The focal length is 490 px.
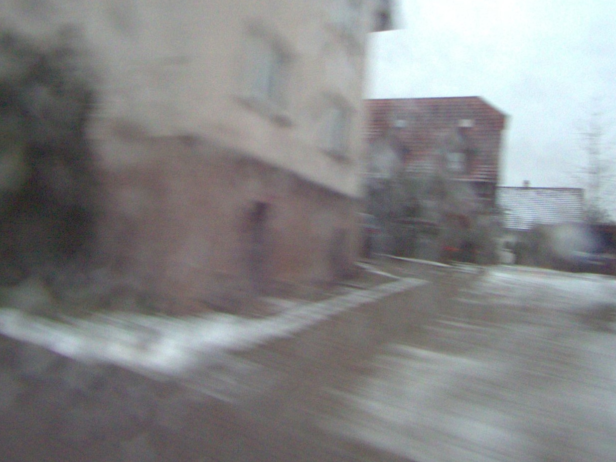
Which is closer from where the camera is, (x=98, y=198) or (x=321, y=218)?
(x=98, y=198)

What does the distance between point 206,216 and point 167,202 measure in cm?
66

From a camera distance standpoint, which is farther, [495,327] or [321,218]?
[321,218]

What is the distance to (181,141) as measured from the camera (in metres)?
6.87

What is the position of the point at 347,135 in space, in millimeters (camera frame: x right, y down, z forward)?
(1071, -2550, 13766)

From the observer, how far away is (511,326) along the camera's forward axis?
8.68 meters

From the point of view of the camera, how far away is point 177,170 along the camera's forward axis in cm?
684

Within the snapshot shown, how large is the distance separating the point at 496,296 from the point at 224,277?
7875mm

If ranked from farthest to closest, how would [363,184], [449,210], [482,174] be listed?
[482,174], [449,210], [363,184]

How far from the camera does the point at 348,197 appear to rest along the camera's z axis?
44.5 feet

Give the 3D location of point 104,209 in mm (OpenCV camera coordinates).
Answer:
(-2696, -266, 6323)

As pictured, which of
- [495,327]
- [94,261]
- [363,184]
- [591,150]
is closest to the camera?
[94,261]

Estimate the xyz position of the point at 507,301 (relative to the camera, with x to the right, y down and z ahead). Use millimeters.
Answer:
(4559, 1559, 11900)

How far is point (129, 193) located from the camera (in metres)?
7.20

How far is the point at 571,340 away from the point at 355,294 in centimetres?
399

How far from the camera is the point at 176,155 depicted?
270 inches

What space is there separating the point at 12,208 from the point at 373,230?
1491 centimetres

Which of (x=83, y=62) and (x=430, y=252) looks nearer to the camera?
(x=83, y=62)

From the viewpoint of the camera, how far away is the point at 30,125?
17.7ft

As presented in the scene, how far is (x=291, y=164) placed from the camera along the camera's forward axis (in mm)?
10179

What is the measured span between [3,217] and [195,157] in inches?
102

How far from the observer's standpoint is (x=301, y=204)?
10.5 metres

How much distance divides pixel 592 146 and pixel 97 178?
32819mm
